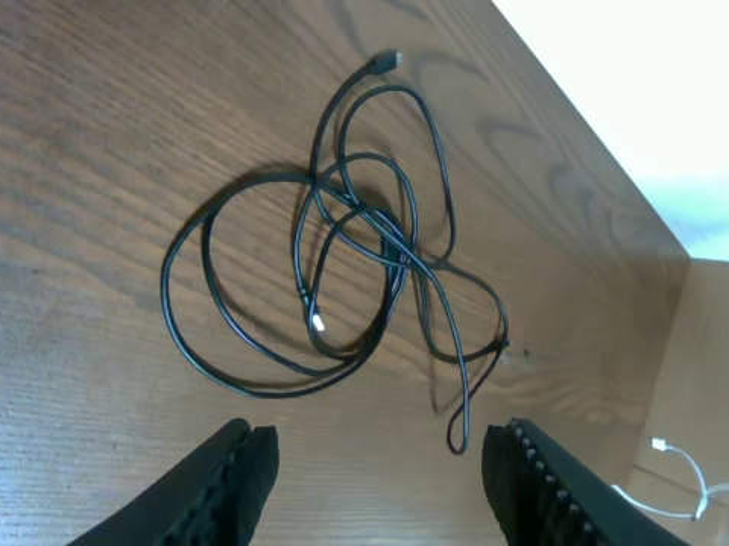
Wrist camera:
Query: depth of the spot at (x=398, y=484) relative to the spot at (x=351, y=258), how much more
Answer in centimeters. Tell me briefly.
Result: 7.9 cm farther.
Query: Quick one: depth of the spot at (x=50, y=516)? Answer in centimeters. Answer in a sentence.
Result: The spot at (x=50, y=516) sits about 27.9 cm away.
Query: Depth to the spot at (x=239, y=407), please. Answer in centimeters. Answer in a sentence.
Result: That's 34.6 cm.
Query: What's the distance from my viewpoint to the spot at (x=248, y=498)? Answer in centimeters. Tell me briefly.
Result: 9.3 cm, roughly.
